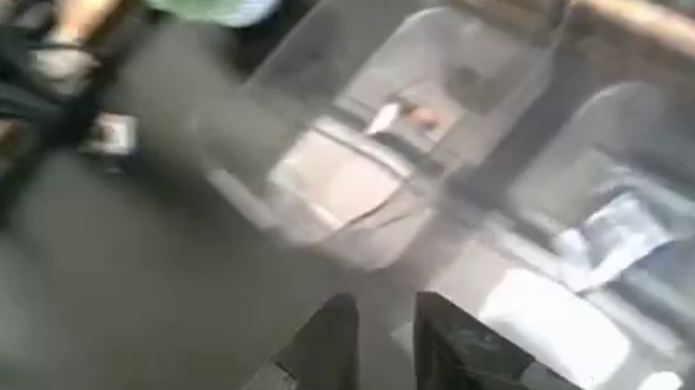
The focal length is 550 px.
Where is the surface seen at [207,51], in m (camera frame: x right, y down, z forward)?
(-0.153, -0.156, 0.601)

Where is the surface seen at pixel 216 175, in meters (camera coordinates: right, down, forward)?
(-0.127, -0.018, 0.526)

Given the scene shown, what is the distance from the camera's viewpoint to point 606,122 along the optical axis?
15.85 inches

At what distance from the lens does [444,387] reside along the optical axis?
3.18 inches

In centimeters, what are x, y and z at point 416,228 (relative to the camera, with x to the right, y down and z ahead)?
(5.3, 2.6, 42.9)

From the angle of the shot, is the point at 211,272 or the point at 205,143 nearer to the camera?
the point at 211,272

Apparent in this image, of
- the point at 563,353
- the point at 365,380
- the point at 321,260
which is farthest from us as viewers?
the point at 321,260

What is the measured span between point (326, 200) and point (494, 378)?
0.40 meters

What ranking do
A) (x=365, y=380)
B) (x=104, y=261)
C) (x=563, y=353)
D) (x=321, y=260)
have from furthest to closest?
(x=104, y=261)
(x=321, y=260)
(x=365, y=380)
(x=563, y=353)

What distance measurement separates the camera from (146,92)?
61.2 cm

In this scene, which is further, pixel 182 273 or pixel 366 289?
pixel 182 273

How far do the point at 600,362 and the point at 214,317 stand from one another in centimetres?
29.9

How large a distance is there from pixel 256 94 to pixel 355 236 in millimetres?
195

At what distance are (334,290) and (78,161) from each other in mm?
361

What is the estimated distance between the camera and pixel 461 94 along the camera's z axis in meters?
0.46

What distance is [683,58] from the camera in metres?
0.38

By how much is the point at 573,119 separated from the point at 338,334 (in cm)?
37.9

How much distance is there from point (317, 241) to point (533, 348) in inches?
7.34

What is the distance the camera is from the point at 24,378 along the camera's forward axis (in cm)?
51.3

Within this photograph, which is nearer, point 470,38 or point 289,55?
point 470,38

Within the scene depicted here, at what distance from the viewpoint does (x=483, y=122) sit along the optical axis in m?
0.44

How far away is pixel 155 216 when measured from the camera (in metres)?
0.54

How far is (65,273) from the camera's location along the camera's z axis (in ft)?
1.80
